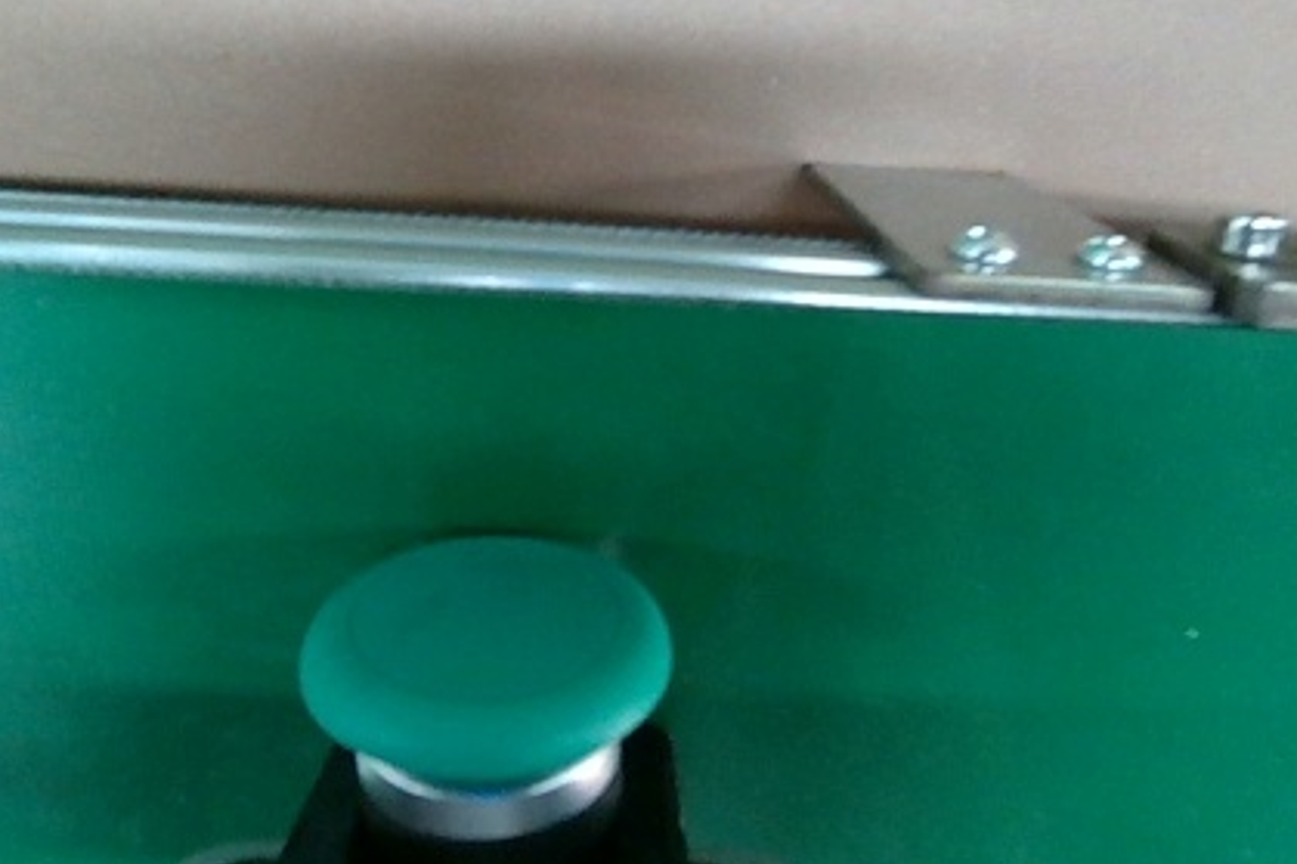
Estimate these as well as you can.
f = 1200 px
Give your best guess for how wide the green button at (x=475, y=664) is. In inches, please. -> Around 1.5 in across.
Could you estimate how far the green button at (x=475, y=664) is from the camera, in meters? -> Roughly 0.123 m from the viewpoint.
